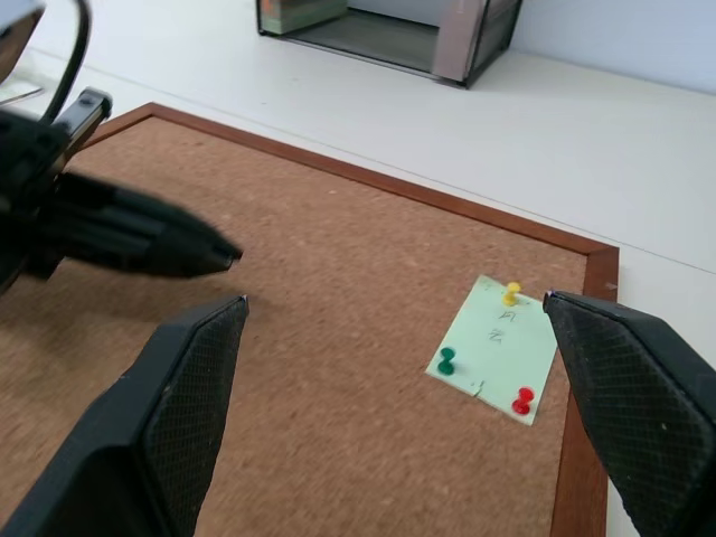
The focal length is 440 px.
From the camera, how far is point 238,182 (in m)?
0.305

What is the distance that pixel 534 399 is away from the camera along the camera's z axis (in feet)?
0.643

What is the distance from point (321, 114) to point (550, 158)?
207 mm

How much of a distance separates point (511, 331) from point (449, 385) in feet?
0.162

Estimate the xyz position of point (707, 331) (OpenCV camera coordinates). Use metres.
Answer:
(0.199, 0.035, 0.243)

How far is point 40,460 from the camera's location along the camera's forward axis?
163 mm

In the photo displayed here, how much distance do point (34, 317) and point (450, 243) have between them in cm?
22.8

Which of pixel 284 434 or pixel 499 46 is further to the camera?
pixel 499 46

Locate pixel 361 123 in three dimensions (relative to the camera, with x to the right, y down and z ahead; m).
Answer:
(0.009, -0.131, 0.396)

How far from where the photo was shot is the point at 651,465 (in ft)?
0.224

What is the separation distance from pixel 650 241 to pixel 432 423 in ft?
0.738

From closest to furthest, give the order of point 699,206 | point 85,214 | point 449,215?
point 85,214, point 449,215, point 699,206

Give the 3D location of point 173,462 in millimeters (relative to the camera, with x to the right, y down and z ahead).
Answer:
(-26, 29, 64)

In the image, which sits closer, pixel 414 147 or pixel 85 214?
pixel 85 214

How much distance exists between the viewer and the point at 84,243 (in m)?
0.176

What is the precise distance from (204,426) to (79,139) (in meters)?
0.158

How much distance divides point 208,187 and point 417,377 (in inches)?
7.55

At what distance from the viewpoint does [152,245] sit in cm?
17.9

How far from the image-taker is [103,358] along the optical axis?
197 millimetres

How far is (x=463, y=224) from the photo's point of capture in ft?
0.952

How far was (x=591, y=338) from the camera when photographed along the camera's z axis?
0.086m

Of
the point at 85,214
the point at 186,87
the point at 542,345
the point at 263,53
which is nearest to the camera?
the point at 85,214
